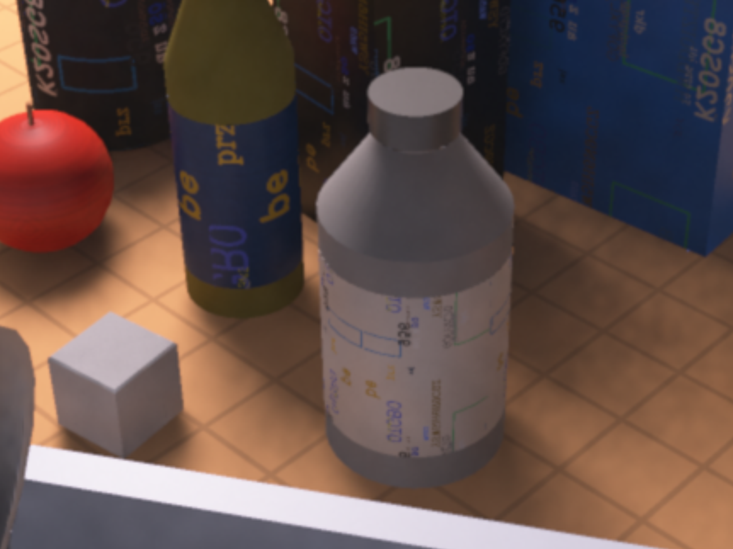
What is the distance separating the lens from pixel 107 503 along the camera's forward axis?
48.0cm

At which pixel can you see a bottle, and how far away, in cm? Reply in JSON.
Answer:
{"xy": [415, 291], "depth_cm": 52.9}

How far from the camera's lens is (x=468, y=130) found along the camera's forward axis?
680 mm

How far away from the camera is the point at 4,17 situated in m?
0.865

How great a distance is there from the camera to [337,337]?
1.832 feet

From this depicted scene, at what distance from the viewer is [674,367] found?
63.2 centimetres

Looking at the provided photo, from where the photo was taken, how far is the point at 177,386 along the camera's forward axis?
607 mm

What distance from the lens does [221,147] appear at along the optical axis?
0.611 m

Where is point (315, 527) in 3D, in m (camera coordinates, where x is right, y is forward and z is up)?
(-0.014, 0.465, -0.071)

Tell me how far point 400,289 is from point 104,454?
140 mm

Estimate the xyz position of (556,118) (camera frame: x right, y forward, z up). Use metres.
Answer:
(0.081, 0.703, 0.067)

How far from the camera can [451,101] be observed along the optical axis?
0.517 meters
